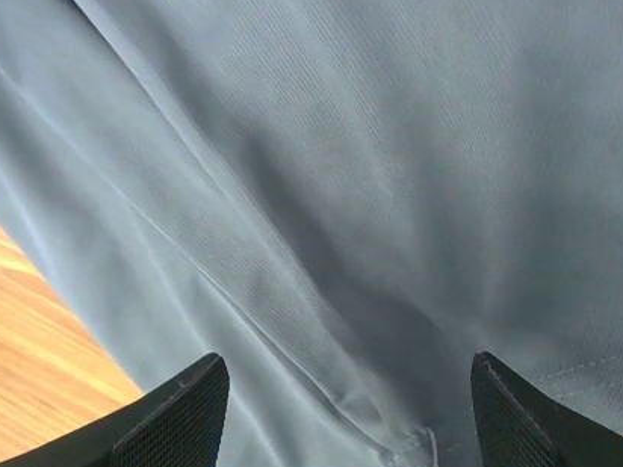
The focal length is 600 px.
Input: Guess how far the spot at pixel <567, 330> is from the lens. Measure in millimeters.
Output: About 154mm.
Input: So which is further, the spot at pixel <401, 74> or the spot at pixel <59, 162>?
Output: The spot at pixel <59, 162>.
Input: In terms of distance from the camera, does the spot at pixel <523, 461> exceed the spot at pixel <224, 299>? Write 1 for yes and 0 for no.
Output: 0
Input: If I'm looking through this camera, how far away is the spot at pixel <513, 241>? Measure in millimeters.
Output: About 154mm.
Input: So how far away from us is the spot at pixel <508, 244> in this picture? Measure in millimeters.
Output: About 155mm.
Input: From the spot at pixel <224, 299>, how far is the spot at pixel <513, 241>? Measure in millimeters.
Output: About 102mm.
